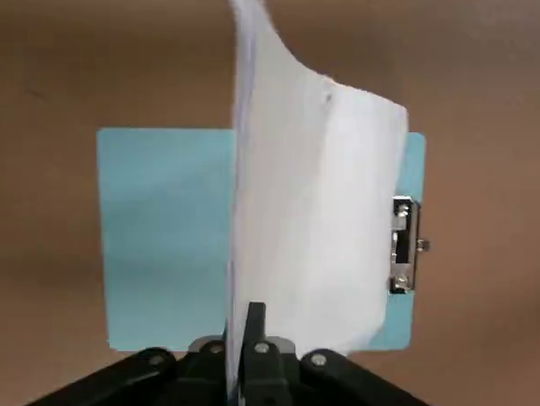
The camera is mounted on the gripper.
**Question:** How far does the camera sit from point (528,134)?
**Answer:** 13.1 inches.

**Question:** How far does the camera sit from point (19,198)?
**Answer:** 12.6 inches.

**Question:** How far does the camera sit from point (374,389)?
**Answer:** 3.5 inches.

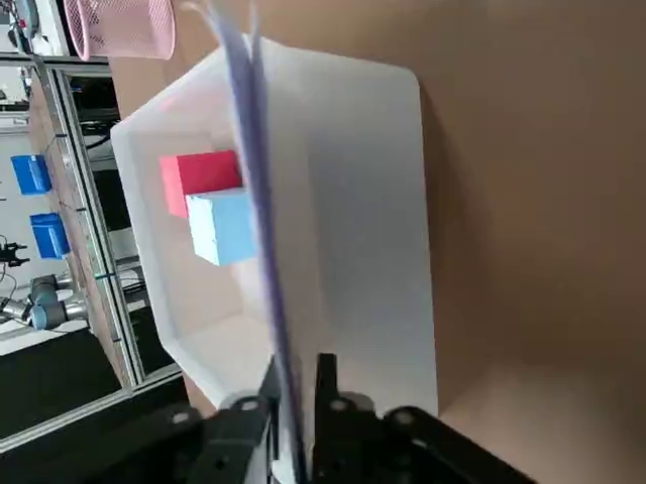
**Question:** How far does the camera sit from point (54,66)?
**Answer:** 47.6 inches.

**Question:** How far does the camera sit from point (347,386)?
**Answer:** 7.8 inches.

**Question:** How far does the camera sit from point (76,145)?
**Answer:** 50.1 inches.

